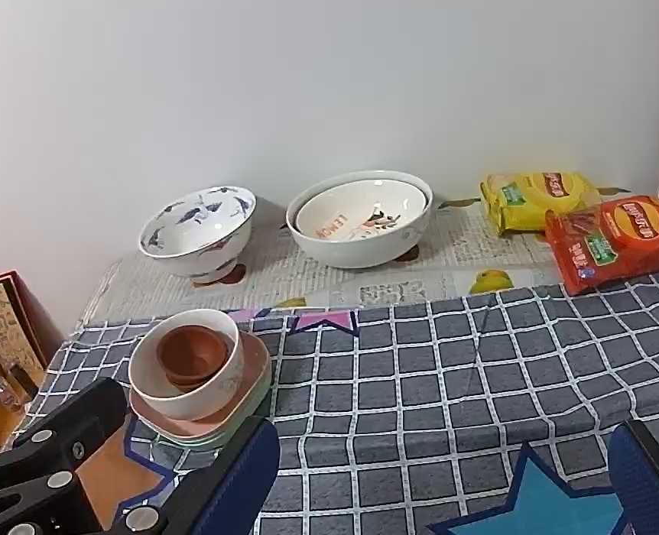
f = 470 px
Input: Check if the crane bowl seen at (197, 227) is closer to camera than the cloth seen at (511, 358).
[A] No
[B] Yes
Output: [A] No
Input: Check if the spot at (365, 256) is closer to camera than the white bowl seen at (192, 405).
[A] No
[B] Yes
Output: [A] No
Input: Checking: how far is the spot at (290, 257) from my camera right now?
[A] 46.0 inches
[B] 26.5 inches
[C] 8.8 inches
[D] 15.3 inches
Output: [B] 26.5 inches
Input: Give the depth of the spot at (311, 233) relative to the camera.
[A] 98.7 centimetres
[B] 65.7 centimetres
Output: [B] 65.7 centimetres
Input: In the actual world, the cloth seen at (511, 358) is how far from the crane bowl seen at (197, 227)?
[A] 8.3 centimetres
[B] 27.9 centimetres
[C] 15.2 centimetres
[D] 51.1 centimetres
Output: [D] 51.1 centimetres
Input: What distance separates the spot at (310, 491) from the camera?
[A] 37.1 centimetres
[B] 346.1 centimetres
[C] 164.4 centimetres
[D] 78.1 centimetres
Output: [A] 37.1 centimetres
